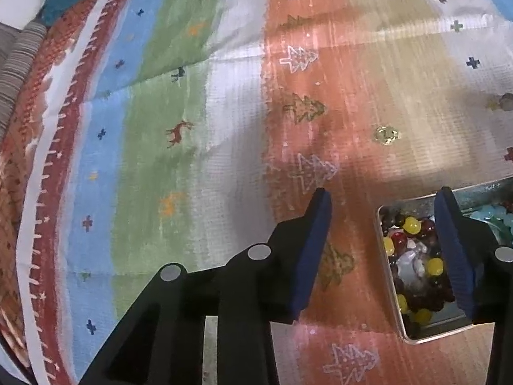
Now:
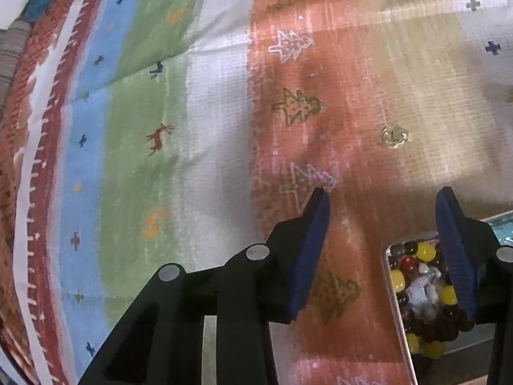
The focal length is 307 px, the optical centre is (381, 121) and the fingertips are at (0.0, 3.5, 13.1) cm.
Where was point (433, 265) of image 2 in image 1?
[419, 239]
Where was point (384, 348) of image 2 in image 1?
[376, 319]
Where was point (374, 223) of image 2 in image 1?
[368, 205]
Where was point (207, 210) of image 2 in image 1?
[222, 191]
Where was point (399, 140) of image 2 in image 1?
[391, 137]
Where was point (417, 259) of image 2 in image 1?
[405, 233]
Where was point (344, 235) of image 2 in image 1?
[342, 215]
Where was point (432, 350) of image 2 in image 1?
[420, 317]
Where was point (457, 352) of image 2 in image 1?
[444, 324]
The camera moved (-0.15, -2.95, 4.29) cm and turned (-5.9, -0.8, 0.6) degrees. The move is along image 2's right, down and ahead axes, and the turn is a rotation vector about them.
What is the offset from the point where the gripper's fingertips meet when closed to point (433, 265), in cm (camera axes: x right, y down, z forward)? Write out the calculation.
In image 1: (419, 239)
Lens distortion: too large to triangulate
Estimated depth ≈ 19.5 cm
Right of the camera ≈ 3.6 cm
Down from the camera ≈ 10.0 cm
From the fingertips = (right, down, depth) - fingertips = (3.6, 10.0, 19.5) - (0.0, 3.5, 13.1) = (3.6, 6.5, 6.4) cm
Between the fingers? no
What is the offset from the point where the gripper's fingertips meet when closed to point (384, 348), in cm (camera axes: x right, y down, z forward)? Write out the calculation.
In image 1: (376, 319)
Lens distortion: too large to triangulate
Estimated depth ≈ 17.1 cm
Right of the camera ≈ 0.2 cm
Down from the camera ≈ 15.8 cm
From the fingertips = (right, down, depth) - fingertips = (0.2, 15.8, 17.1) - (0.0, 3.5, 13.1) = (0.2, 12.3, 4.0) cm
Between the fingers? no
